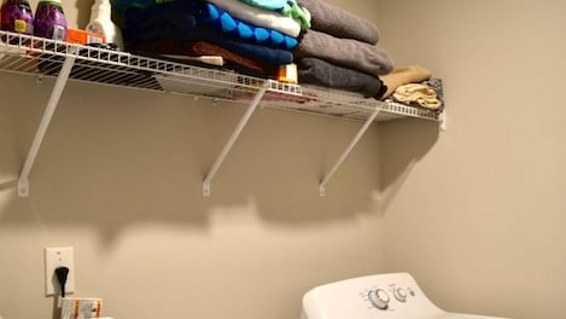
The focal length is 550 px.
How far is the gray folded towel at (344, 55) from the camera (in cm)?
172.5
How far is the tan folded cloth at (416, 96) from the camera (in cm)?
206.6
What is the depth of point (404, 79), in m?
2.056
